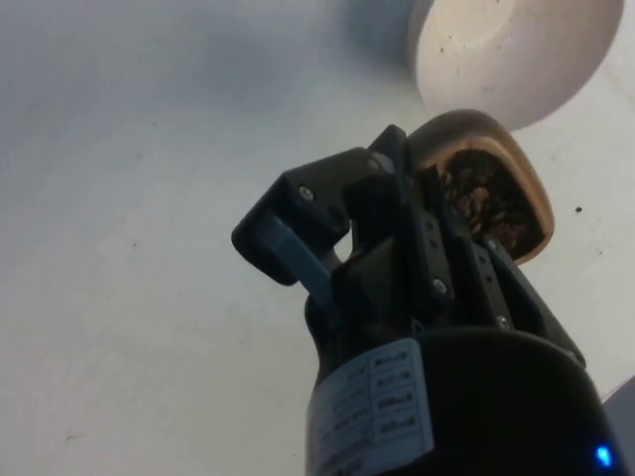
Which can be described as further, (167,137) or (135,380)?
(135,380)

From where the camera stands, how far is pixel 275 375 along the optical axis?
1.803ft

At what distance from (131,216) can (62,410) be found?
0.210 meters

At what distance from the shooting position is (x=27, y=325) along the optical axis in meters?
0.435

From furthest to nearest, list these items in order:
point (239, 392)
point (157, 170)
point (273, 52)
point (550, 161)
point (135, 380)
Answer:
point (239, 392)
point (135, 380)
point (550, 161)
point (157, 170)
point (273, 52)

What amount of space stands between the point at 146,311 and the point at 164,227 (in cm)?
8.2

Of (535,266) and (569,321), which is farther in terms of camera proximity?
(569,321)

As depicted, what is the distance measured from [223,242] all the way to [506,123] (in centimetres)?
20.5

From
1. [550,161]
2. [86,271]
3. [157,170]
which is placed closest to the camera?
[157,170]

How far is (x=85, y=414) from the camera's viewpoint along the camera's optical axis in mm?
515

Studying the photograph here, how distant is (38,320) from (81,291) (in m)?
0.041

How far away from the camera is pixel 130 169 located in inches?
14.67

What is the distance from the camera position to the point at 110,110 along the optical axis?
13.56 inches

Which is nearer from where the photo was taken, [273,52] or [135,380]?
[273,52]

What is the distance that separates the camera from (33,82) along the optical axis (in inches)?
12.73

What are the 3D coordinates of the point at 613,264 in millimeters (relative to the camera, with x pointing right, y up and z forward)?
(276, -15, 571)

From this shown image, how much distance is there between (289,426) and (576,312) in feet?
1.021

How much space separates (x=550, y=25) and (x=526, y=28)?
0.014 m

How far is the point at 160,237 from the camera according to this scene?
1.356ft

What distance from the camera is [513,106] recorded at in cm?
36.4

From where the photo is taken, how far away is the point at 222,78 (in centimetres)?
35.0

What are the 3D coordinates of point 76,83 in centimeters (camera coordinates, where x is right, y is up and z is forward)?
(-13.2, 8.9, 33.0)

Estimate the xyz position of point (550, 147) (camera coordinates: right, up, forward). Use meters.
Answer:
(0.171, 0.075, 0.451)
